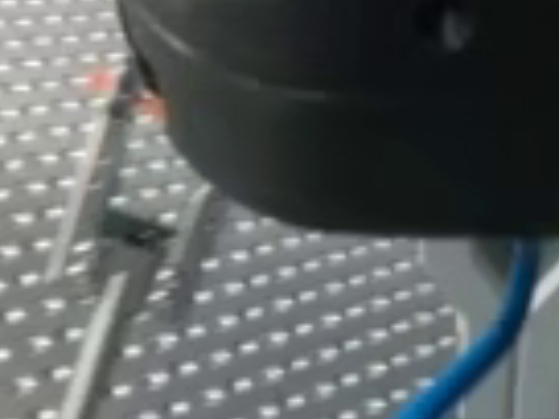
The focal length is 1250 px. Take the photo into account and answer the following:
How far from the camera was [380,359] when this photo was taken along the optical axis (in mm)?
478

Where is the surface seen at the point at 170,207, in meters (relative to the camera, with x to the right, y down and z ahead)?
(-0.043, 0.000, 0.509)

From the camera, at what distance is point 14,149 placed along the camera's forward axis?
506 mm

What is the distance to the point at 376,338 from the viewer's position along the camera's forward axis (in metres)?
0.490

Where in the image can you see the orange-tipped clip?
(121,141)

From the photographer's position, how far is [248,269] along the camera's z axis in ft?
1.627

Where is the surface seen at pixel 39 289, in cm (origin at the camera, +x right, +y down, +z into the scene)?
(-8.3, 2.8, 44.8)

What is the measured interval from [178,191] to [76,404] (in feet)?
0.669

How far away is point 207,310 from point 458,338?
0.107 metres

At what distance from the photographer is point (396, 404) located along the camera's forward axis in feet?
1.517

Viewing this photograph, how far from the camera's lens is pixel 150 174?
1.711 ft

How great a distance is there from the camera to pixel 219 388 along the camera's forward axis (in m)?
0.439

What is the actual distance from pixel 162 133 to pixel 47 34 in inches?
2.94

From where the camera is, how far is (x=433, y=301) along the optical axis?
20.39 inches
